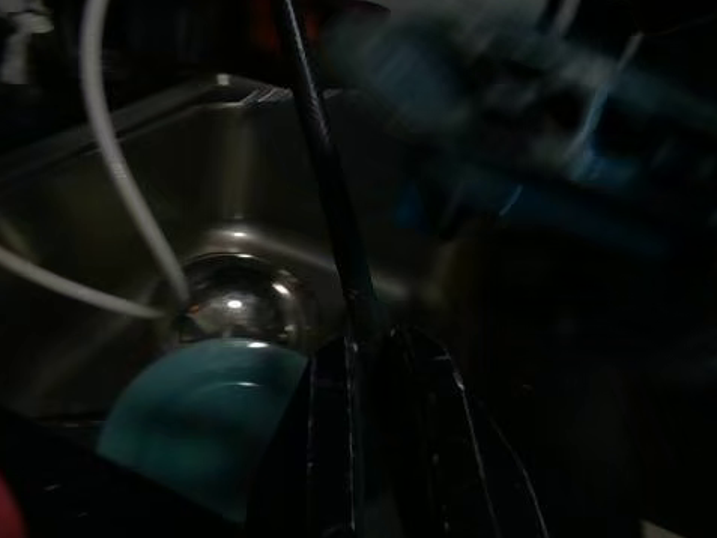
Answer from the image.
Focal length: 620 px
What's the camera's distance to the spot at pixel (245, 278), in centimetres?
58.5 cm
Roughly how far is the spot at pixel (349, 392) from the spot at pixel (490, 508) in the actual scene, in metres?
0.025 m
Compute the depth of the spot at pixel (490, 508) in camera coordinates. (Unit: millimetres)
70 mm
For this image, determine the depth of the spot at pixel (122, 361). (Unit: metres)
0.531 m
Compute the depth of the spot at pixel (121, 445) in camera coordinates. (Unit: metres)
0.432 m
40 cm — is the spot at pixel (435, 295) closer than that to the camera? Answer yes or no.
no
